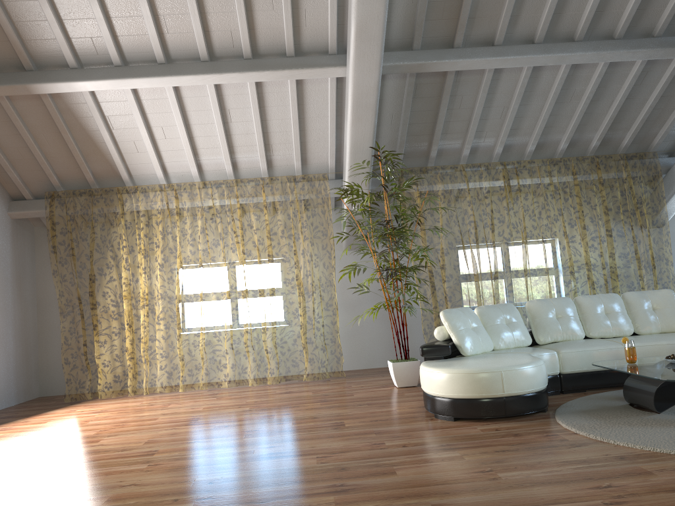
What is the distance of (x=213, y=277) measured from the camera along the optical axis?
15.0 metres

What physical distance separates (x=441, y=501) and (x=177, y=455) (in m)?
1.96

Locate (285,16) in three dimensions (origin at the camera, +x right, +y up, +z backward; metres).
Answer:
(-0.49, 2.22, -5.50)

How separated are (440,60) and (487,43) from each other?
1.95ft

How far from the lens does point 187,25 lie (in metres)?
5.55

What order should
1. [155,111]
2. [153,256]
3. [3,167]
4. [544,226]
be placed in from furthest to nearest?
[153,256] → [544,226] → [3,167] → [155,111]

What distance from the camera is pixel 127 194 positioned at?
15.8 metres

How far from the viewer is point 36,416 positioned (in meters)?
6.01

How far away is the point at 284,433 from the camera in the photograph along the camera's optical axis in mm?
4205

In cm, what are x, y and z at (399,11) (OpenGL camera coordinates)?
(60, 233, -564)

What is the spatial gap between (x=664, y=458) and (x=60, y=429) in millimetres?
4644

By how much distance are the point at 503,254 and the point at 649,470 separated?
10.2m

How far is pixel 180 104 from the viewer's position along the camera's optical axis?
6.38 meters

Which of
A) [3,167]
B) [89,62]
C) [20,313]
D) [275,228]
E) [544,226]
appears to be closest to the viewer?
[89,62]

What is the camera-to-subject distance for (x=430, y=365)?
14.6 ft

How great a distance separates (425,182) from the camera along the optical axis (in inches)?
515

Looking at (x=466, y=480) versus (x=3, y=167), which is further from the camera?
(x=3, y=167)

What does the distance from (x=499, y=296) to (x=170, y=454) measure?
987 cm

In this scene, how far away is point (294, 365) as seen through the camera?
550 inches

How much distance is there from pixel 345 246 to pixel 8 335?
14.3ft

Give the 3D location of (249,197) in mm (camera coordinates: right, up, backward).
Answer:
(-2177, 1362, -14462)

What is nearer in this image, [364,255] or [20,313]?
[364,255]
